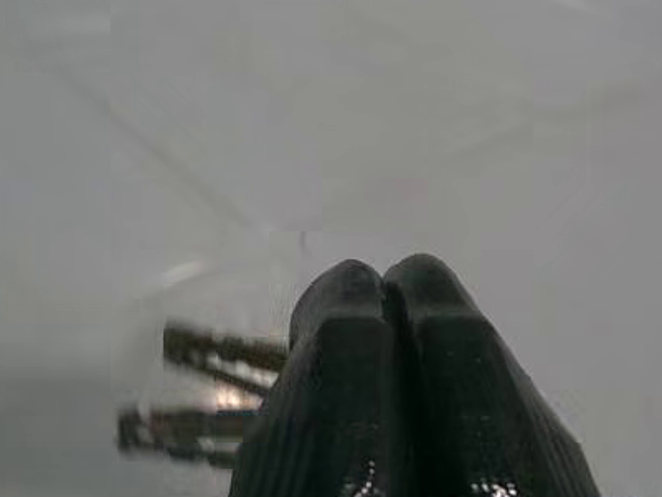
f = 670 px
How much distance separates the camera from the spot at pixel (258, 360) in centimetres? Roughly is fine.
Answer: 13 cm
Give me the range from the camera to the spot at pixel (146, 37). (in centimetres) Roughly is fine.
Answer: 22 cm
Is the spot at pixel (486, 332) more remote from the camera than the spot at pixel (241, 0)?
Answer: no
What depth does the camera see the spot at pixel (293, 136) at in centimetres? Roughly is fine.
Answer: 19 cm
Give me the range from the camera to the spot at pixel (377, 352). (in centimetres) Roughly is fine.
Answer: 7 cm
Give me the depth of the spot at pixel (142, 88). (in centimetres) Roughly is fine.
Answer: 19 cm
Taking depth into account, what's the distance between the spot at pixel (293, 136) and the spot at pixel (142, 88) in centimetres? Roughly is fine.
Answer: 5 cm
